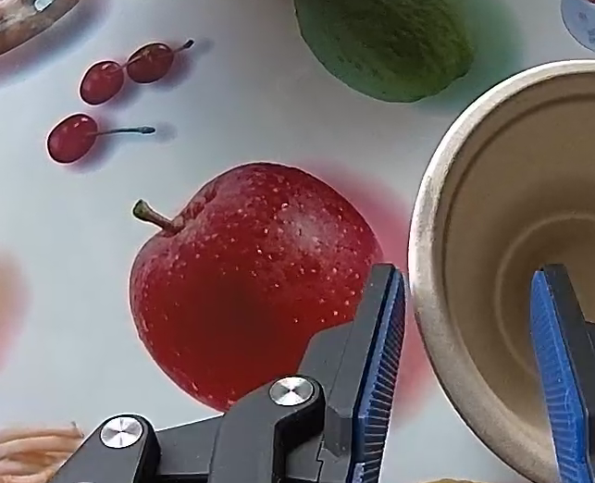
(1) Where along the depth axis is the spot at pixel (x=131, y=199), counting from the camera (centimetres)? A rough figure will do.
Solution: Close to 19 cm.
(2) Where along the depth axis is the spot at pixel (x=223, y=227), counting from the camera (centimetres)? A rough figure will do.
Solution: Close to 19 cm.
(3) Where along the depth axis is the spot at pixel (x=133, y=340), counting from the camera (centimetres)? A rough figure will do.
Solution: Close to 17 cm.
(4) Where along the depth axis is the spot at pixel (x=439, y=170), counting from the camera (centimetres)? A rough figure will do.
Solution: Close to 14 cm.
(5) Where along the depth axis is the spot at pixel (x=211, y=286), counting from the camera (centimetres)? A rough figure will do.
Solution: Close to 18 cm.
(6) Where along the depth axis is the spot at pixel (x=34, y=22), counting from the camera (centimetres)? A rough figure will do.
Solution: Close to 21 cm.
